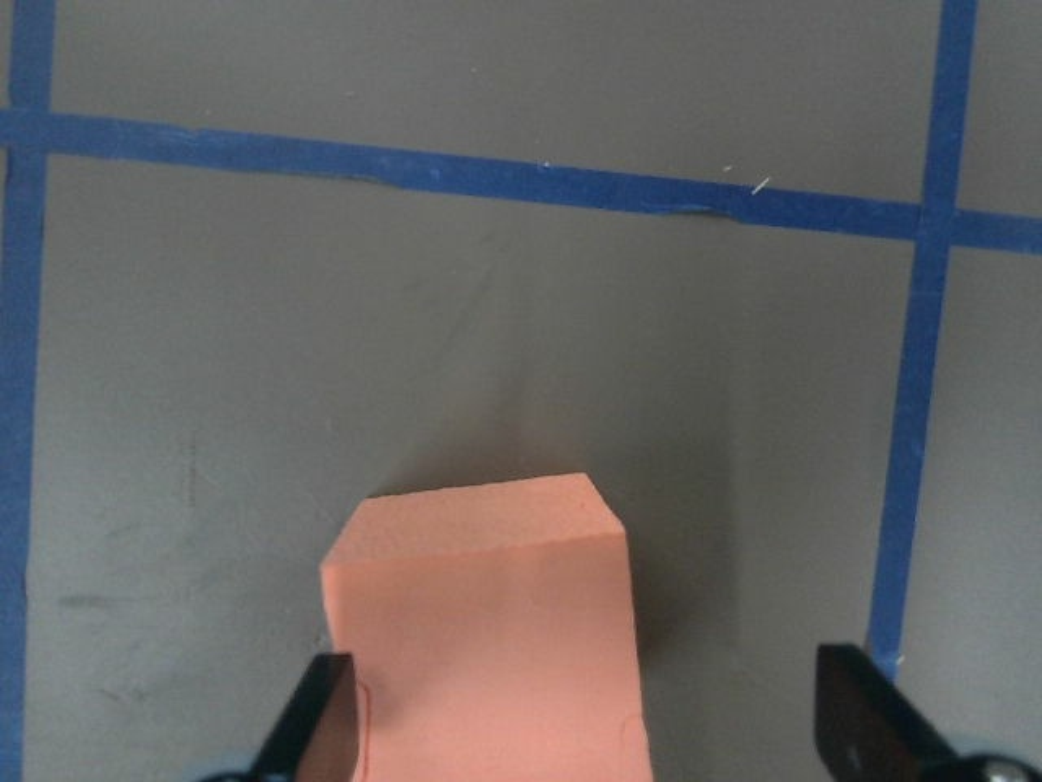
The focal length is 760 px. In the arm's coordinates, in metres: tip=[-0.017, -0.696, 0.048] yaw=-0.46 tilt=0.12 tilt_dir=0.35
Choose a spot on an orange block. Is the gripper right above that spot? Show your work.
Orange block: pixel (479, 603)
Going straight down, the gripper lands at: (580, 666)
Gap right in the image ≈ -0.021 m
Gap up in the image ≈ 0.018 m
Image right, in the arm's axes = (cos(yaw), sin(yaw)) = (cos(-0.46), sin(-0.46)) = (0.896, -0.444)
Image up, in the arm's axes = (-sin(yaw), cos(yaw)) = (0.444, 0.896)
Move = gap right × image right + gap up × image up = -0.021 × (0.896, -0.444) + 0.018 × (0.444, 0.896) = (-0.011, 0.025) m
New position = tip + move = (-0.017, -0.696) + (-0.011, 0.025) = (-0.028, -0.671) m
Length of the move = √((-0.011)² + 0.025²) = 0.027 m
Lined up (within 0.02 m)? 0.027 ≥ 0.02, so no
